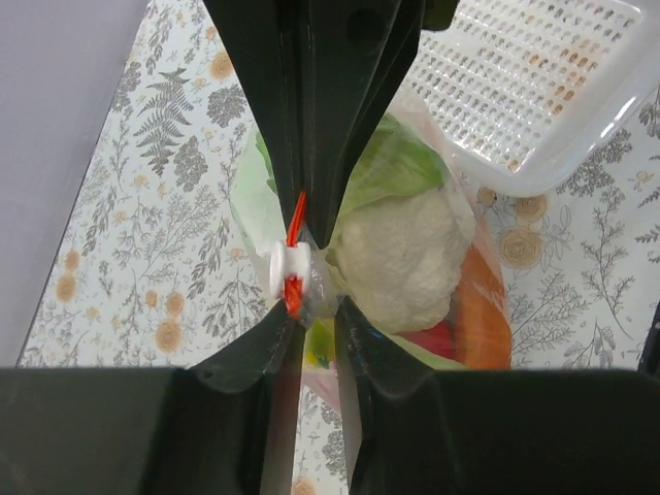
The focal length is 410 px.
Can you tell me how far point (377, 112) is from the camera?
0.139m

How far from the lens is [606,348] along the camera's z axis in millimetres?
337

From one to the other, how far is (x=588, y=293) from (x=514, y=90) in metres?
0.202

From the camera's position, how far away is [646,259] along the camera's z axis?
0.337 m

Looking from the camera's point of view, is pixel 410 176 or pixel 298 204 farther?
pixel 410 176

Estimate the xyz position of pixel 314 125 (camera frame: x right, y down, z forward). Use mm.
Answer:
(-2, -33, 105)

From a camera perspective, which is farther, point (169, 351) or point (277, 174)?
point (169, 351)

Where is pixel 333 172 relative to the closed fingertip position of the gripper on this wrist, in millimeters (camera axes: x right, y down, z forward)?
(5, -40, -34)

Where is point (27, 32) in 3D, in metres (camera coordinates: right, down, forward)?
(-0.369, -0.274, 0.501)

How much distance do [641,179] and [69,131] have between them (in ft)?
2.292

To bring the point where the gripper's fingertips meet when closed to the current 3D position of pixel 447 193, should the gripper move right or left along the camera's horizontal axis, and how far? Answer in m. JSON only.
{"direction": "right", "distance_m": 0.058}

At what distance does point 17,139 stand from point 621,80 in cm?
69.4

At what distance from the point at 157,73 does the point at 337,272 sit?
54.1cm

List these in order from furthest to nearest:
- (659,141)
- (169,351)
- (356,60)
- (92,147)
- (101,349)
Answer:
(92,147), (101,349), (169,351), (659,141), (356,60)

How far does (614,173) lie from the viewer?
353 mm

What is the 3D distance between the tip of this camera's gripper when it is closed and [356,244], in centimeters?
3.3

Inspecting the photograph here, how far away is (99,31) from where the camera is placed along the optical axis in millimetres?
575

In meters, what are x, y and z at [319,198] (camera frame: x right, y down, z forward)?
(-0.001, -0.016, 0.124)

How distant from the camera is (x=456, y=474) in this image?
0.091ft

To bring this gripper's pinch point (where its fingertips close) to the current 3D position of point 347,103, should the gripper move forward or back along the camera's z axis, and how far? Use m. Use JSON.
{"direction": "back", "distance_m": 0.050}

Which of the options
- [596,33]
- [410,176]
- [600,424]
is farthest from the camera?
[596,33]

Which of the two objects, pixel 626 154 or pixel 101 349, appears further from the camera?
pixel 101 349

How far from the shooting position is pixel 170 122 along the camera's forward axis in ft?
1.814

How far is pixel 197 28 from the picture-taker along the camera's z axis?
55.9cm

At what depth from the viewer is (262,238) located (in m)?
0.161

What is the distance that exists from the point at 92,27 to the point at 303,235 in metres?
0.621

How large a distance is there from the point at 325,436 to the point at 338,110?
38.7 centimetres
